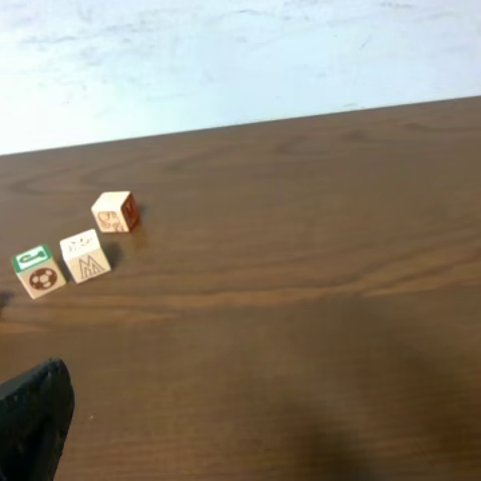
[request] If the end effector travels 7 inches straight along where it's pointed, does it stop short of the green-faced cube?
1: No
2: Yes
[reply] 2
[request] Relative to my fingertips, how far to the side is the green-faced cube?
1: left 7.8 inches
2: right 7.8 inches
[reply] 1
